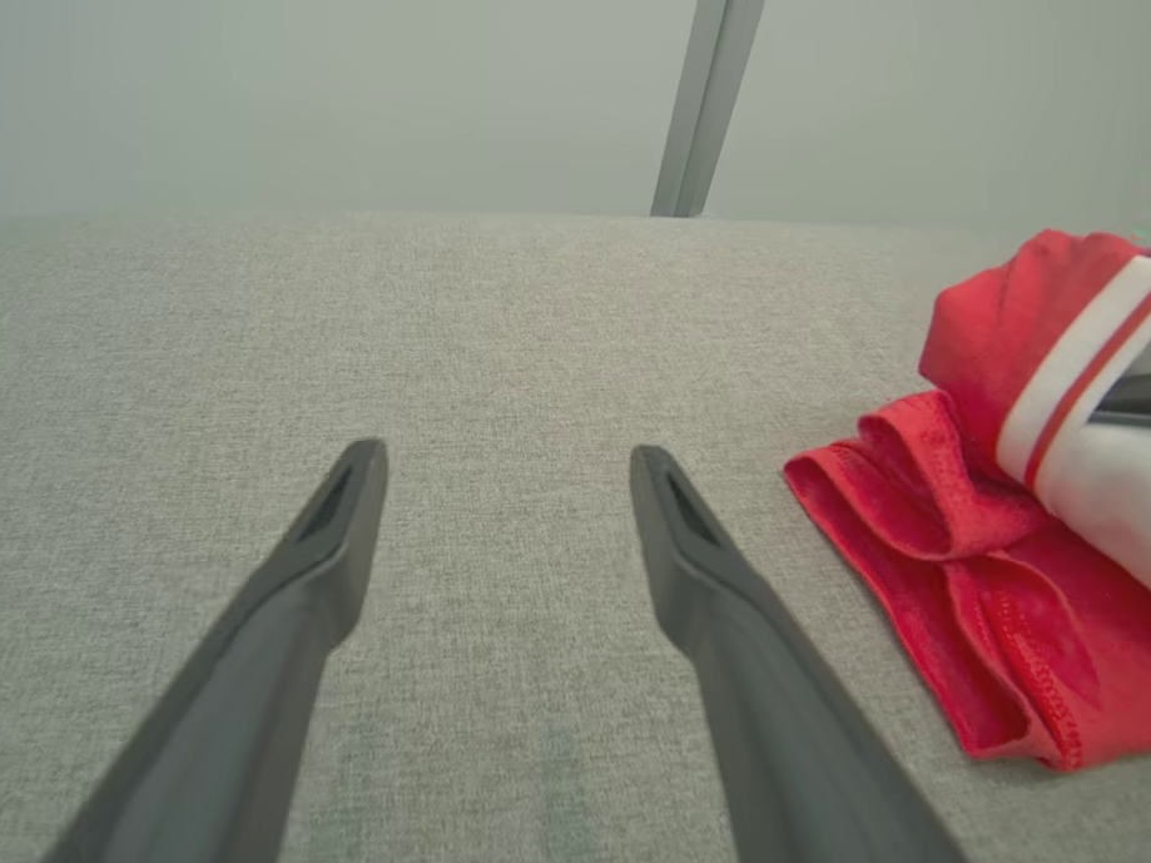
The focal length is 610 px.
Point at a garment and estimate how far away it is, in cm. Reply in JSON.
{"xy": [1048, 646], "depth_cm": 15.5}
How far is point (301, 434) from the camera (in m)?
0.22
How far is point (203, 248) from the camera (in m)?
0.32
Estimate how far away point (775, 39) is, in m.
0.60
